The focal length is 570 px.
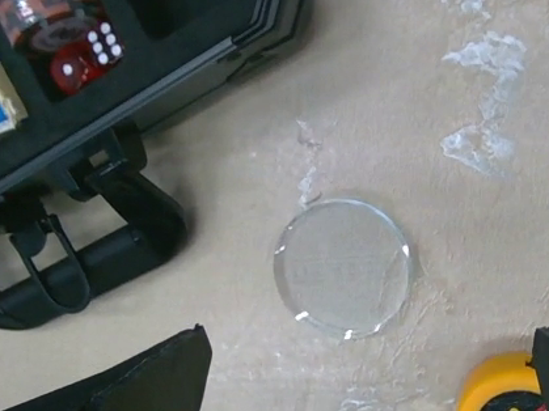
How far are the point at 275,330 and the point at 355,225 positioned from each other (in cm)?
6.8

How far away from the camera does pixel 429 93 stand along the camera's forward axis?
235 mm

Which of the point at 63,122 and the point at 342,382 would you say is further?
the point at 342,382

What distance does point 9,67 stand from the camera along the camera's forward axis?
24.9 centimetres

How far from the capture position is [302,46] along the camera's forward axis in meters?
0.255

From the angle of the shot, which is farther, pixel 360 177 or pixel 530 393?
pixel 360 177

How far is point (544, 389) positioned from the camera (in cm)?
12.8

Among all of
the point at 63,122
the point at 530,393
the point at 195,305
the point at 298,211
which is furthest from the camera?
the point at 195,305

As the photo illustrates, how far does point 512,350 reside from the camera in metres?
0.236

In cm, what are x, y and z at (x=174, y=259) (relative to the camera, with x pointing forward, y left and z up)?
(29.7, 4.8, -2.7)

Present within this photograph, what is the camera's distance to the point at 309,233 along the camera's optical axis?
262 millimetres

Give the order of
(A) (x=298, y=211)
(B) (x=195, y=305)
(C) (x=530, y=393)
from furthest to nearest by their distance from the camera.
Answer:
1. (B) (x=195, y=305)
2. (A) (x=298, y=211)
3. (C) (x=530, y=393)

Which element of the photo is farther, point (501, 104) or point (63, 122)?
point (63, 122)

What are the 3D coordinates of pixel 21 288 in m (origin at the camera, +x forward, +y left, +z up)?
(0.309, 0.123, -0.041)

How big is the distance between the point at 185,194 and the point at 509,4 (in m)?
0.173

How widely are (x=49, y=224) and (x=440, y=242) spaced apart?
7.07 inches

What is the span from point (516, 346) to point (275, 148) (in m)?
0.140

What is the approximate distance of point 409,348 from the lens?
255mm

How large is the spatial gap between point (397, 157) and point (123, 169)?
11.4 centimetres

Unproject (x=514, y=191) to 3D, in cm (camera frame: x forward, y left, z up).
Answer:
(22.6, -10.1, 0.6)

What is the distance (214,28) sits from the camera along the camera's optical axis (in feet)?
0.701

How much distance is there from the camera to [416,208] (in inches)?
9.63

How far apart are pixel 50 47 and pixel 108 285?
0.115m
